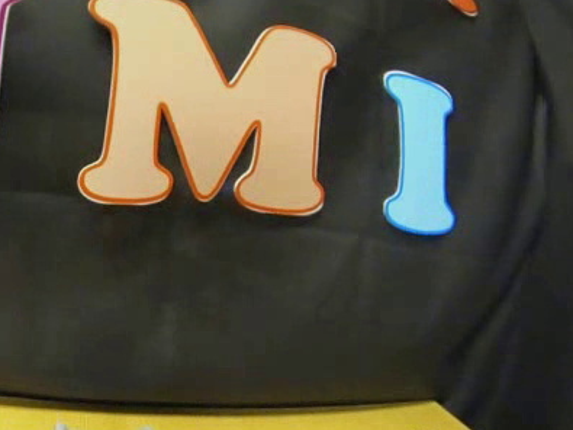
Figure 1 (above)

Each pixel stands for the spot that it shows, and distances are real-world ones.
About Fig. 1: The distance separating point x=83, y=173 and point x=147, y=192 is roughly 8 centimetres.
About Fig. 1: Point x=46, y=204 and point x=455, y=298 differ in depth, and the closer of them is point x=46, y=204.
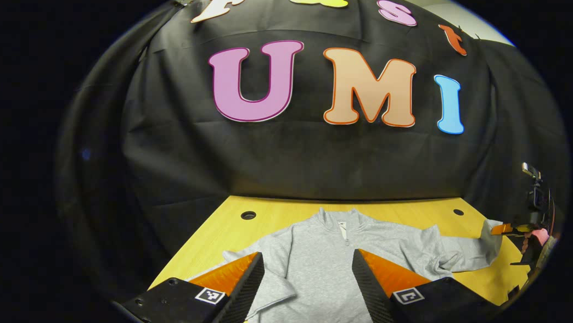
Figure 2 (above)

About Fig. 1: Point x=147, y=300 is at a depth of 54 centimetres.
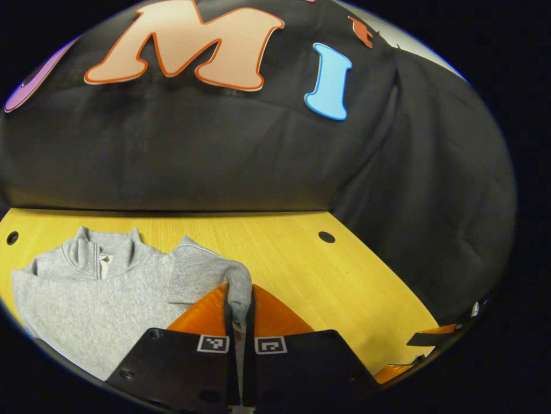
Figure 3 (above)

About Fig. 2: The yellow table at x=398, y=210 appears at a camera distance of 51 centimetres.
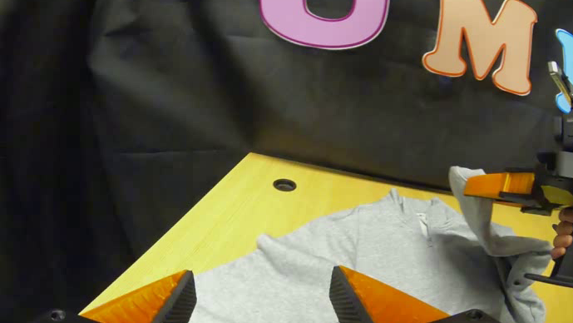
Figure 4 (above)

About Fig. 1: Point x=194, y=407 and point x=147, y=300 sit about 20 centimetres from each other.
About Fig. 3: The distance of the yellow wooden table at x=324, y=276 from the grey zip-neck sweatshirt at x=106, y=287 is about 39 centimetres.
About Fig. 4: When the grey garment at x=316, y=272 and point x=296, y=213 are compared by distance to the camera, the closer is the grey garment at x=316, y=272.
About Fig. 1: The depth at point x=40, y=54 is 45 centimetres.
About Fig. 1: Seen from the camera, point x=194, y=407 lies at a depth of 60 centimetres.
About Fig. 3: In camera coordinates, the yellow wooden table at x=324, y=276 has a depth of 35 centimetres.
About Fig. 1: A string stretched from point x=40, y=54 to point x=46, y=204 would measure 20 centimetres.
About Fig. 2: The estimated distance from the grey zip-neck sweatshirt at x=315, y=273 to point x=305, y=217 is 25 centimetres.
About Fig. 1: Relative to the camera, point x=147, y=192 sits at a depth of 53 centimetres.
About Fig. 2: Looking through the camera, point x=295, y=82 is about 49 centimetres away.
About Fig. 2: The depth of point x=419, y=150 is 49 centimetres.
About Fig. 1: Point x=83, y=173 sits 49 centimetres from the camera.
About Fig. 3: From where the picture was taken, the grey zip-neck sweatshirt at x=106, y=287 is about 15 centimetres away.
